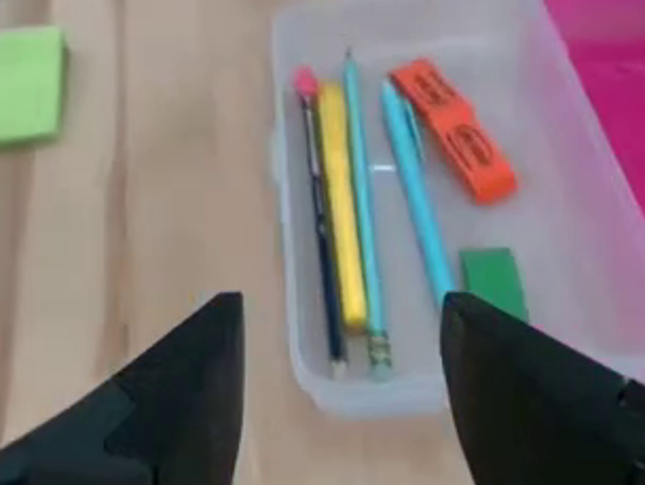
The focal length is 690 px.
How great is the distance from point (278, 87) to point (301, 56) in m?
0.051

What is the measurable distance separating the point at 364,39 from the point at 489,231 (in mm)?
130

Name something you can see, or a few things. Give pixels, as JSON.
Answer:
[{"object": "clear plastic case", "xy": [508, 219]}]

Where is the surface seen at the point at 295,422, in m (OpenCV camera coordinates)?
(-0.011, 0.067, 0.259)

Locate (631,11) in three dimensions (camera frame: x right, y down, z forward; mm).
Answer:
(164, -123, 367)

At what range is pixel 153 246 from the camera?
0.306 metres

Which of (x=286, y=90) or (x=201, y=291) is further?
(x=286, y=90)

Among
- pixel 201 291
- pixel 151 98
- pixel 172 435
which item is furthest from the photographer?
pixel 151 98

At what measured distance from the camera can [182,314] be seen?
286 mm

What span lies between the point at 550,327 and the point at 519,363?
0.206m

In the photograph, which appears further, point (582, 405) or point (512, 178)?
point (512, 178)

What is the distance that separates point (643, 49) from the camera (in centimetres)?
37.0

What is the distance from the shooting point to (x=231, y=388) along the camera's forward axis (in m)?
0.089

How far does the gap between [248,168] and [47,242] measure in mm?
100

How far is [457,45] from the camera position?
37.0 centimetres

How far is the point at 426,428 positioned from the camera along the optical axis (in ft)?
0.844

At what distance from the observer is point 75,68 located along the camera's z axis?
0.377 m

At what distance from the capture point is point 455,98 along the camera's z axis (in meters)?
0.338
